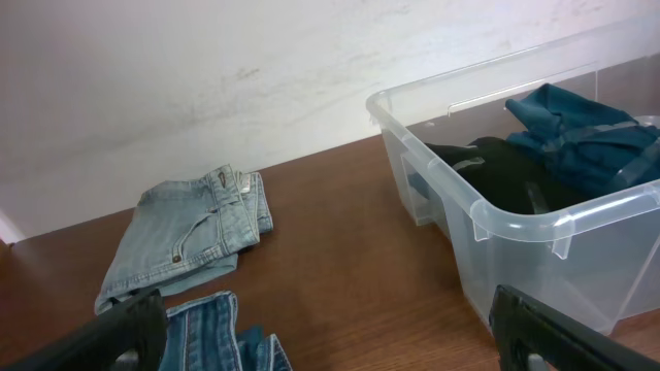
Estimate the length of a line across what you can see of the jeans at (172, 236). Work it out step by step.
True size ≈ 19.6 cm
Edges: (116, 252), (268, 211)
Size in pixels = √((268 - 116)² + (252 - 211)²) = 157 px
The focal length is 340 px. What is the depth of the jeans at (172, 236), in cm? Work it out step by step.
Depth = focal length × true size / size in pixels = 340 × 19.6 / 157 = 42.4 cm
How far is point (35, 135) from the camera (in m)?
0.56
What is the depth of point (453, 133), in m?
0.42
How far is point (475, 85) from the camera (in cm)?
39.1
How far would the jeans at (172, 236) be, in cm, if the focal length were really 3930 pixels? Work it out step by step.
Depth = focal length × true size / size in pixels = 3930 × 19.6 / 157 = 490.6 cm
